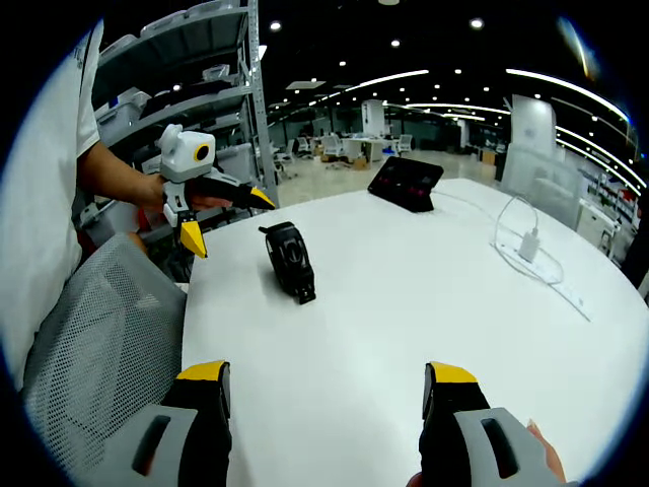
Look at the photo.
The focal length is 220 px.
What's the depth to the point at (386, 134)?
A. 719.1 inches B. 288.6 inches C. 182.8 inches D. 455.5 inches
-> C. 182.8 inches
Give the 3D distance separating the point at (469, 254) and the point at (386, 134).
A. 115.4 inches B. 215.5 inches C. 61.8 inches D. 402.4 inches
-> B. 215.5 inches
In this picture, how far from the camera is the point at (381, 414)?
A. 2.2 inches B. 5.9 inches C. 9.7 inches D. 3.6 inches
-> B. 5.9 inches
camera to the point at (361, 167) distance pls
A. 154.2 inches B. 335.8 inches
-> A. 154.2 inches
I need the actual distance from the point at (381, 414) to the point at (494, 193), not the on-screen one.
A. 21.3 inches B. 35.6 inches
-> B. 35.6 inches
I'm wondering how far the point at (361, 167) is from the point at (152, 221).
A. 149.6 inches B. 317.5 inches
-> A. 149.6 inches
